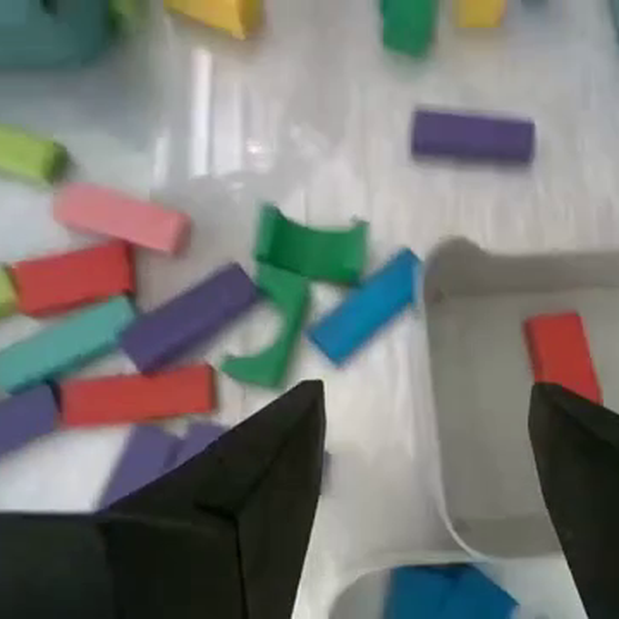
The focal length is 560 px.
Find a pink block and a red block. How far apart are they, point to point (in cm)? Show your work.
Pink block: at (93, 208), depth ≈ 31.5 cm
Red block: at (133, 398), depth ≈ 28.9 cm
Gap in the image plane ≈ 10.9 cm
Depth gap = 31.5 - 28.9 = 2.6 cm
Straight-line distance = √(gap in the image plane² + depth gap²) = √(10.9² + 2.6²) = 11.2 cm
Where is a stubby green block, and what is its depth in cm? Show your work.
Position in the image: (71, 343)
Opposite edges: (55, 324), (77, 367)
Size in pixels = √((77 - 55)² + (367 - 324)²) = 48 px
Real size ≈ 2.6 cm
Depth = focal length · real size / size in pixels = 560 · 2.6 / 48 = 30.3 cm
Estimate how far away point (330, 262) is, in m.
0.315
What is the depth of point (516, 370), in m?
0.318
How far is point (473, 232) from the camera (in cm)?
34.1
